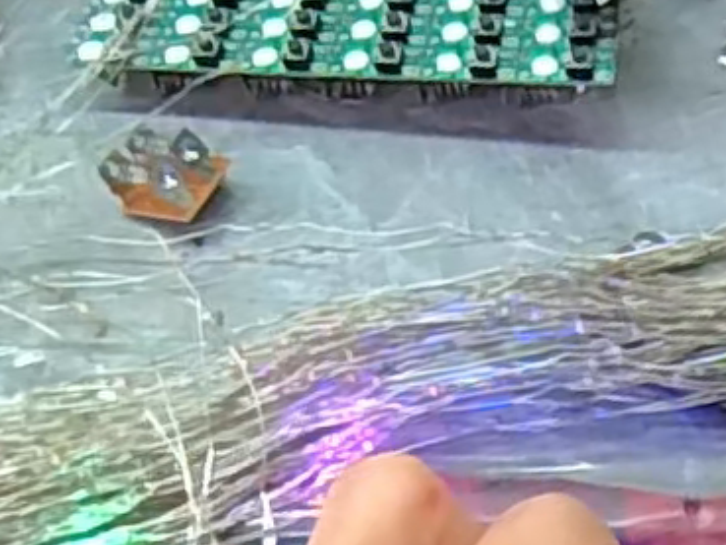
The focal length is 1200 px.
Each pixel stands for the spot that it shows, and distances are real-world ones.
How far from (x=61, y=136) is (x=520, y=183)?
11.3 cm

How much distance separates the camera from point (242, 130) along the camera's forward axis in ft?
0.947

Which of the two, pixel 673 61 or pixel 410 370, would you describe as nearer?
pixel 410 370

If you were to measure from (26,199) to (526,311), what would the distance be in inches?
4.98

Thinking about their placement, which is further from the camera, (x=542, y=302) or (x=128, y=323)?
(x=128, y=323)

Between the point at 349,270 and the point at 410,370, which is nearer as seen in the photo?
the point at 410,370

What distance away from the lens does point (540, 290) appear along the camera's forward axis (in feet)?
0.753

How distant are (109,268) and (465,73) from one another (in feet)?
0.297

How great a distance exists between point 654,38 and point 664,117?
26 millimetres

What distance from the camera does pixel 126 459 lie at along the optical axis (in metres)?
0.229

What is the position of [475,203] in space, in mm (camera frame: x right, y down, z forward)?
(25, -16, 269)

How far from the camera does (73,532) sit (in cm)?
22.7

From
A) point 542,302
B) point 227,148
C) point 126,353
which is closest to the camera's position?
point 542,302

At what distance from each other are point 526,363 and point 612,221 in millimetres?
51

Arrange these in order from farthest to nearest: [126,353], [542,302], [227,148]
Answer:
[227,148] → [126,353] → [542,302]

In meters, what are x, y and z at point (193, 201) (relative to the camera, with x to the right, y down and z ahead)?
(-0.037, -0.016, 0.267)

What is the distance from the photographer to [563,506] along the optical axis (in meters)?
0.157

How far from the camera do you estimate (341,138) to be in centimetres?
28.4

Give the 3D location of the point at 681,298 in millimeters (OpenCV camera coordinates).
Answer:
(62, 5, 228)

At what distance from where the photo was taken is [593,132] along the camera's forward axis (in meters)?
0.275

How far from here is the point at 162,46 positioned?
28.9 cm

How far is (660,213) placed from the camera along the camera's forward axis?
26.0 centimetres
